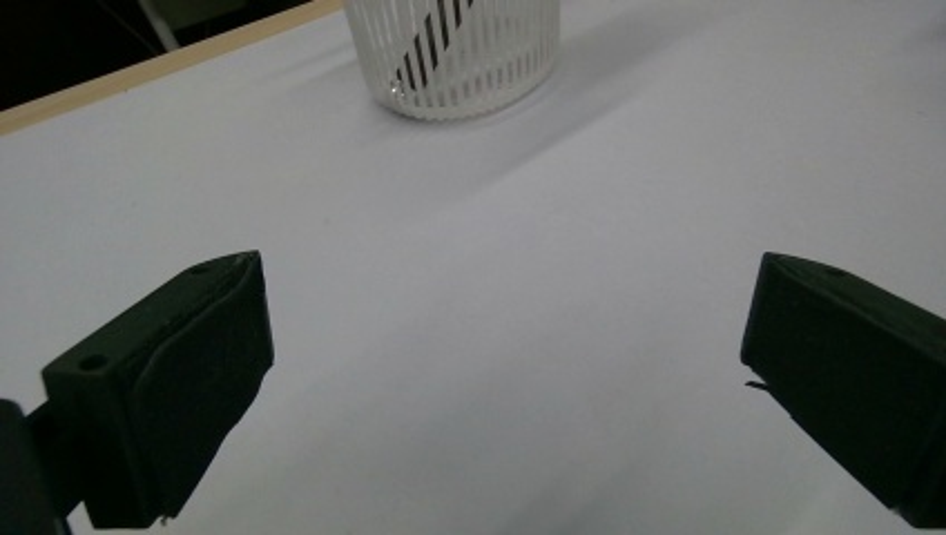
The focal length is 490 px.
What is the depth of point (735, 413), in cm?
15.9
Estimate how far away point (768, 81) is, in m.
0.287
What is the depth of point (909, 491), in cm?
6.4
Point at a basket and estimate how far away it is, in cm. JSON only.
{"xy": [451, 56], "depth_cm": 25.1}
